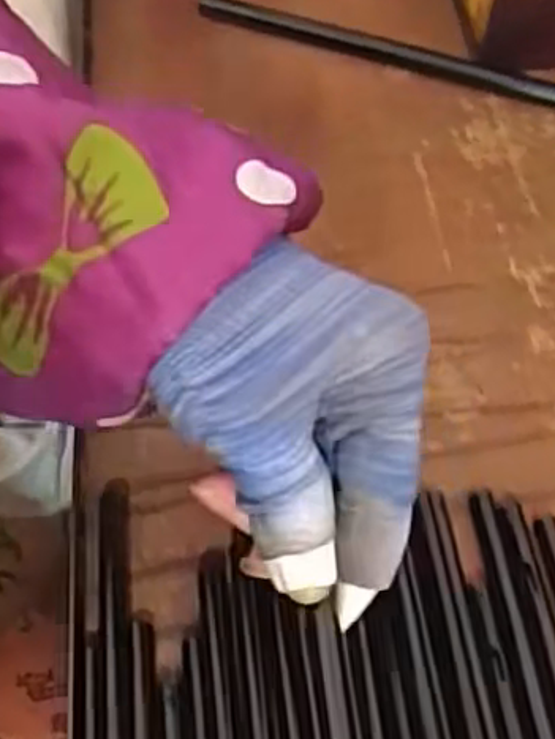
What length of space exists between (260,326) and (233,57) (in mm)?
291

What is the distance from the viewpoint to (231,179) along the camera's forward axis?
245 mm

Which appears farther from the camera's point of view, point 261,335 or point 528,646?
point 528,646

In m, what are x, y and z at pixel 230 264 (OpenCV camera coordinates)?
(-0.012, -0.026, 0.236)

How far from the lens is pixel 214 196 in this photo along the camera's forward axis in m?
0.24

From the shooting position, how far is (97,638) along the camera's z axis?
0.32 metres

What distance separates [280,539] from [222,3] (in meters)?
0.33

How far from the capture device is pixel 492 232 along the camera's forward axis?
41.6cm

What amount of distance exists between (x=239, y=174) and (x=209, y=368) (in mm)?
51

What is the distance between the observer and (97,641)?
1.060 feet

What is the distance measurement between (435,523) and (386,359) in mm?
103

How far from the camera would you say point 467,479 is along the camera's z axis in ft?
1.17

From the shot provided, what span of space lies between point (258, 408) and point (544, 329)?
0.20 meters

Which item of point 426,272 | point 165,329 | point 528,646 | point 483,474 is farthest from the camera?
point 426,272

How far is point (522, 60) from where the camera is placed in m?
0.49

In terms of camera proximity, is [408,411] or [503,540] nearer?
[408,411]

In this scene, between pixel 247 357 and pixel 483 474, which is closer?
pixel 247 357

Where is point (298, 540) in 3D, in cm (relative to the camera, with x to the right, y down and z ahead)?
(0.6, 4.5, 25.3)

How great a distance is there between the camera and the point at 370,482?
251 mm

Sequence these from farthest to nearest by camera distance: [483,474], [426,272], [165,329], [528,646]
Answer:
[426,272] > [483,474] > [528,646] > [165,329]

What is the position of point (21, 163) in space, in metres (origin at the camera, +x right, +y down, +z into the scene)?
(-0.064, -0.052, 0.240)

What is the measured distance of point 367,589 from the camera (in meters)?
0.26
